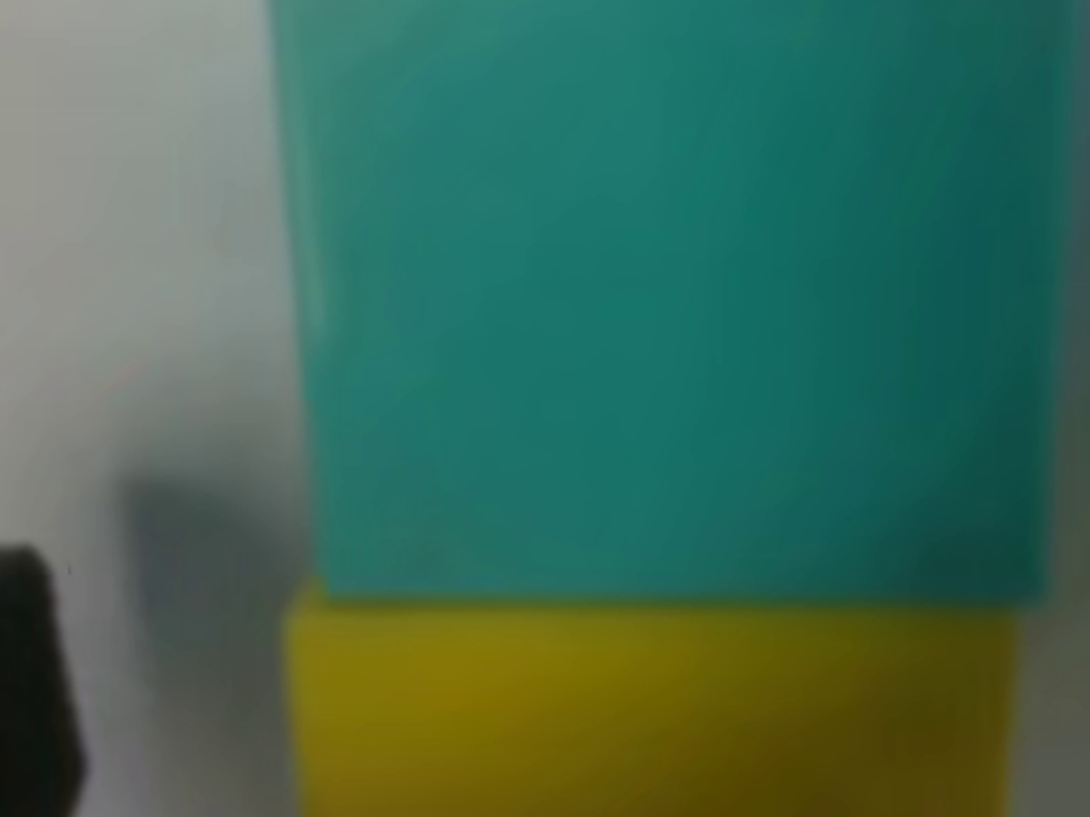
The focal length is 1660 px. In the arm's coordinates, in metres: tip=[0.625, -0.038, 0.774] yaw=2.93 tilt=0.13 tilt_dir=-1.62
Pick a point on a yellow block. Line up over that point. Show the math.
Yellow block: pixel (655, 714)
Going straight down, the gripper lands at: (718, 597)
Offset right in the picture ≈ -0.004 m
Offset up in the picture ≈ 0.004 m
Picture right, in the arm's axes = (cos(yaw), sin(yaw)) = (cos(2.93), sin(2.93)) = (-0.978, 0.210)
Picture up, in the arm's axes = (-sin(yaw), cos(yaw)) = (-0.210, -0.978)
Move = offset right · picture right + offset up · picture up = -0.004 · (-0.978, 0.210) + 0.004 · (-0.210, -0.978) = (0.003, -0.005) m
Target = tip + move = (0.625, -0.038) + (0.003, -0.005) = (0.628, -0.043) m
Distance to move = √(0.003² + (-0.005)²) = 0.006 m
Lined up already (within 0.02 m)? 0.006 < 0.02, so yes
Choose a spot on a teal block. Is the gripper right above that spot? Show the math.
Teal block: pixel (674, 197)
Going straight down, the gripper lands at: (718, 597)
Offset right in the picture ≈ -0.004 m
Offset up in the picture ≈ 0.036 m
Picture right, in the arm's axes = (cos(yaw), sin(yaw)) = (cos(2.93), sin(2.93)) = (-0.978, 0.210)
Picture up, in the arm's axes = (-sin(yaw), cos(yaw)) = (-0.210, -0.978)
Move = offset right · picture right + offset up · picture up = -0.004 · (-0.978, 0.210) + 0.036 · (-0.210, -0.978) = (-0.004, -0.036) m
Target = tip + move = (0.625, -0.038) + (-0.004, -0.036) = (0.621, -0.074) m
Distance to move = √((-0.004)² + (-0.036)²) = 0.036 m
Lined up (within 0.02 m)? 0.036 ≥ 0.02, so no
